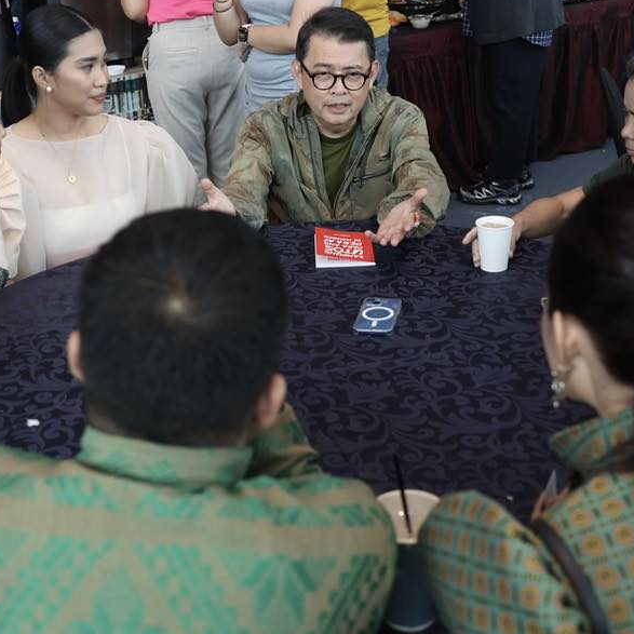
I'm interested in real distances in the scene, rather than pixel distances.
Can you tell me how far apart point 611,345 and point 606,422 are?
80 millimetres

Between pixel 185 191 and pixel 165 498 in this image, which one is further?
pixel 185 191

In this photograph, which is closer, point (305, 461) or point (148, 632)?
point (148, 632)

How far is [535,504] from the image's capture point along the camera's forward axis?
4.51 ft

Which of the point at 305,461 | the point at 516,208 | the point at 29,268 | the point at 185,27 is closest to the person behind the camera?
the point at 305,461

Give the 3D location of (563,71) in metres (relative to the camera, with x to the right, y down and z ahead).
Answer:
(1.22, -1.21, 5.12)

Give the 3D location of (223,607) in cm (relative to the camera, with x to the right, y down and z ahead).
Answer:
(-8, 25, 88)

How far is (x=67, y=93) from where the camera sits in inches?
101

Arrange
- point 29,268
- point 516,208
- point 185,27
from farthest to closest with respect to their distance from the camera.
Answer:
1. point 516,208
2. point 185,27
3. point 29,268

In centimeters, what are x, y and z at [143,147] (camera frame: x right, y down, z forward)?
(-47, -45, 273)

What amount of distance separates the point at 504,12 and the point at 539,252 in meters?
2.38

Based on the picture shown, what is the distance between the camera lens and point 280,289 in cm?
99

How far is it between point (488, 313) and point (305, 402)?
48 cm

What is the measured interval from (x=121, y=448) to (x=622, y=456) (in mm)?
488

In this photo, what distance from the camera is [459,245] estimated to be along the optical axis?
2269 millimetres

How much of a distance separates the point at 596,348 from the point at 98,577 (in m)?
0.55

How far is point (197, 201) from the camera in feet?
9.46

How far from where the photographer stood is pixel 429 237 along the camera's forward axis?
7.65 ft

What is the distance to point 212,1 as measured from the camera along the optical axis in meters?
3.82

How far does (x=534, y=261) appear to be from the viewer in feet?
7.09

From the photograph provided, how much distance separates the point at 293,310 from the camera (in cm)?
200

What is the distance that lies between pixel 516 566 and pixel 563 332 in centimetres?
29

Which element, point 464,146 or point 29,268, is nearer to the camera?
point 29,268
